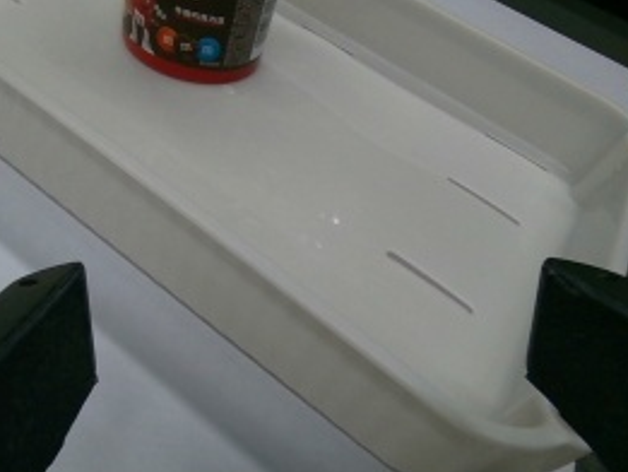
distance from the tin seen at (x=203, y=15) to the spot at (x=350, y=61) is roughly 10 centimeters
The tin seen at (x=203, y=15) appears at a camera distance of 20 centimeters.
In the comparison between the spot at (x=350, y=61) and the spot at (x=63, y=78), the closer to the camera is the spot at (x=63, y=78).
